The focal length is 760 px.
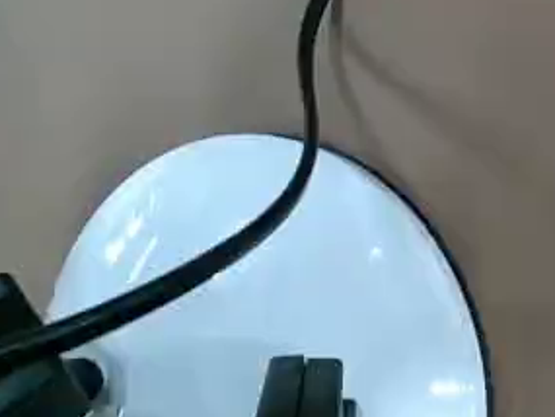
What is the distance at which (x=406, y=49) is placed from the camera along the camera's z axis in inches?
7.83

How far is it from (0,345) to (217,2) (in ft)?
0.40

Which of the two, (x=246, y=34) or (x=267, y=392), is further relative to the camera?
(x=246, y=34)

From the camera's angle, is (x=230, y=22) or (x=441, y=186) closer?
(x=441, y=186)

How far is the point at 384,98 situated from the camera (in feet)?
0.66

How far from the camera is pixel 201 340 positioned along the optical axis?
21.6cm

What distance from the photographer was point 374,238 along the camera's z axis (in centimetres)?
19.1

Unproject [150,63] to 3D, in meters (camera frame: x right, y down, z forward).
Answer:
(-0.040, -0.047, 0.244)

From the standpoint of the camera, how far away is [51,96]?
265 mm

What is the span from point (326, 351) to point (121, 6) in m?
0.13

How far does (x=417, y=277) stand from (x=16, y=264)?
0.15 m

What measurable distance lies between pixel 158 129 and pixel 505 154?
0.11 m

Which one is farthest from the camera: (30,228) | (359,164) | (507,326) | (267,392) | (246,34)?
(30,228)

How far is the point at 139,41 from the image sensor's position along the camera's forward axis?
9.73 inches

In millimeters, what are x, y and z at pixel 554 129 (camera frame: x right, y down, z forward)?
(68, -19, 178)

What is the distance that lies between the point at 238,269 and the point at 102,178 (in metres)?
0.07

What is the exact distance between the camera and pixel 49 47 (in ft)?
0.88

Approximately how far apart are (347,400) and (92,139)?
4.95 inches

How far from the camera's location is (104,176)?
0.25 meters

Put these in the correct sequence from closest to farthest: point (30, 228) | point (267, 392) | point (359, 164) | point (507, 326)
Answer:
point (267, 392), point (507, 326), point (359, 164), point (30, 228)

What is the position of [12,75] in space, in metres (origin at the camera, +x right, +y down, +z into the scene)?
(-0.094, -0.048, 0.276)

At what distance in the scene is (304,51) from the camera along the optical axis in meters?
0.21

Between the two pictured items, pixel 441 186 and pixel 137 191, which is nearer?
pixel 441 186
